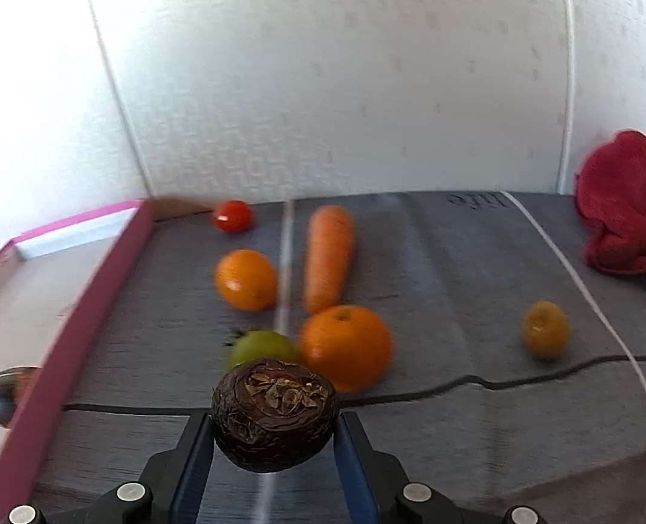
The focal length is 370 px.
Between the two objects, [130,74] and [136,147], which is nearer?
[130,74]

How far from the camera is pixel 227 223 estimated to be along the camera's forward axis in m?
0.278

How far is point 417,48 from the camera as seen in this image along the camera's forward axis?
0.822 feet

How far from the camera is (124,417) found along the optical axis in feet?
0.498

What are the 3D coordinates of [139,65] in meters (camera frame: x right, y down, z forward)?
(-0.139, -0.168, 0.248)

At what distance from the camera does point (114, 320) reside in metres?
0.215

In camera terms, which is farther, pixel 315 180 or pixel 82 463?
pixel 315 180

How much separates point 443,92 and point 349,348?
0.231 m

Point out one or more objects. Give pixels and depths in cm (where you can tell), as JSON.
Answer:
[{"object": "small red tomato", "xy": [233, 214], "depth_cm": 27.7}, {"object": "green tomato", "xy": [263, 348]}, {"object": "carrot", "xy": [328, 257], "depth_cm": 21.1}, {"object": "smaller orange fruit", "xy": [246, 281], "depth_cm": 19.6}, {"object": "yellowish fruit", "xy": [546, 329], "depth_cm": 15.2}]

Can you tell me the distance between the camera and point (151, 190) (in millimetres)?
314

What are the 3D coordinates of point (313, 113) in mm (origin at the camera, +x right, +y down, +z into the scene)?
(-4, -119, 282)

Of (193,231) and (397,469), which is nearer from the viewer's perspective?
(397,469)

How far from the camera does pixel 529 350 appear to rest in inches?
6.32

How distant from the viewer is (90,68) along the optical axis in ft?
0.793

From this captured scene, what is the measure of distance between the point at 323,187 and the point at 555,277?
0.199 m

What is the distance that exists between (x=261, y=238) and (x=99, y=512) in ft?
0.764

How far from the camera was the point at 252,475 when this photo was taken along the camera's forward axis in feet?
0.419

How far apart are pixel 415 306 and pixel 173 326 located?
13.8cm
